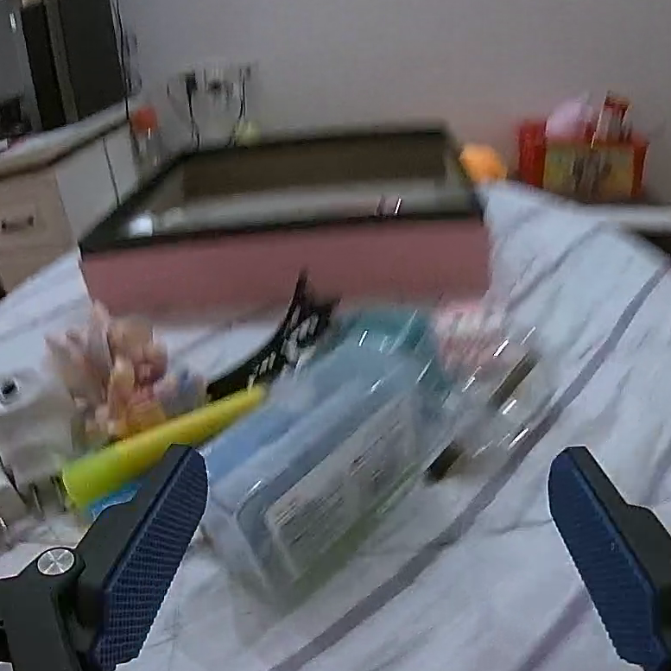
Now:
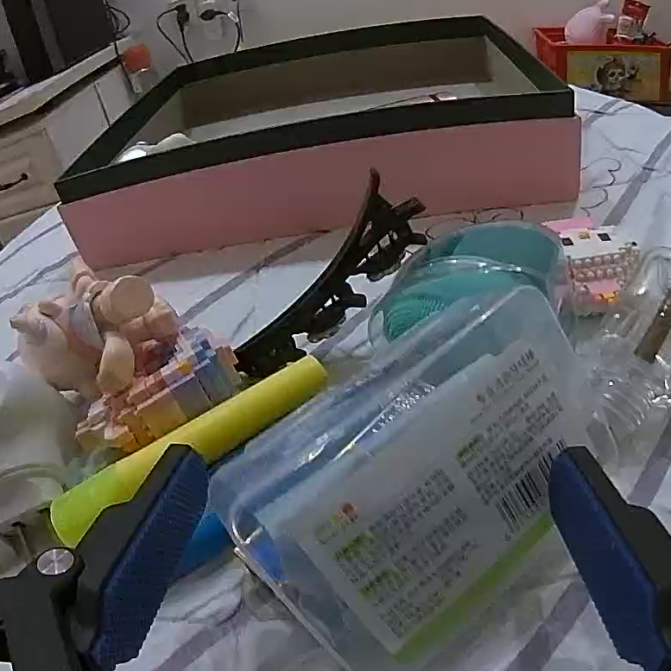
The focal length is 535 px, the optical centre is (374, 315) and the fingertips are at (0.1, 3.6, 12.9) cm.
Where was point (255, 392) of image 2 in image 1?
[220, 407]
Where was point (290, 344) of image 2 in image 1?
[245, 380]
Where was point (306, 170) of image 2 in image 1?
[273, 252]
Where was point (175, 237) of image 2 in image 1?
[169, 295]
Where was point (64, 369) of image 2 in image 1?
[79, 381]
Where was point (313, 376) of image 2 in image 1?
[261, 401]
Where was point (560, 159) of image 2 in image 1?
[470, 261]
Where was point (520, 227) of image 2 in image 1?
[409, 312]
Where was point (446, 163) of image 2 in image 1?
[381, 258]
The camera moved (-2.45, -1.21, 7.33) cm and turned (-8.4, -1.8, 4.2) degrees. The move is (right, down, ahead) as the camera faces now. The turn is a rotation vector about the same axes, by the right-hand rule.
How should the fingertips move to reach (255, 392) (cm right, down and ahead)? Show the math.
Match in image 1: (220, 407)
Lens distortion: too large to triangulate
Depth: about 16.5 cm
Right of the camera = (x - centre x) * depth / focal length = (255 - 374) * 16.5 / 535 = -3.7 cm
Down from the camera = (y - centre y) * depth / focal length = (392 - 315) * 16.5 / 535 = 2.4 cm
Offset = (right, down, depth) - fingertips = (-3.7, 2.4, 16.5) - (0.1, 3.6, 12.9) = (-3.8, -1.2, 3.6) cm
If I closed now, would that point be between the fingertips? no
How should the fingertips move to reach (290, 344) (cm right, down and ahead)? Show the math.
Match in image 1: (245, 380)
Lens distortion: small
Corrected for the turn = (245, 380) rotated by (8.4, 1.8, -4.2) degrees = (266, 310)
Shift in y = 310 - 344 = -34 px
Pixels from centre = 310 - 315 = -5 px
Depth = (focal length * move down - pixels from centre * move ahead) / shift = (535 * (-1.21) - (-5) * 7.33) / (-34) = (-647.35 - (-36.65)) / (-34) = -610.7 / (-34) = 18.0 cm
Right of the camera = (x - centre x) * depth / focal length = (290 - 374) * 18.0 / 535 = -2.8 cm
Down from the camera = (y - centre y) * depth / focal length = (344 - 315) * 18.0 / 535 = 1.0 cm
Offset = (right, down, depth) - fingertips = (-2.8, 1.0, 18.0) - (0.1, 3.6, 12.9) = (-2.9, -2.6, 5.1) cm
If I closed now, would that point be between the fingertips? no
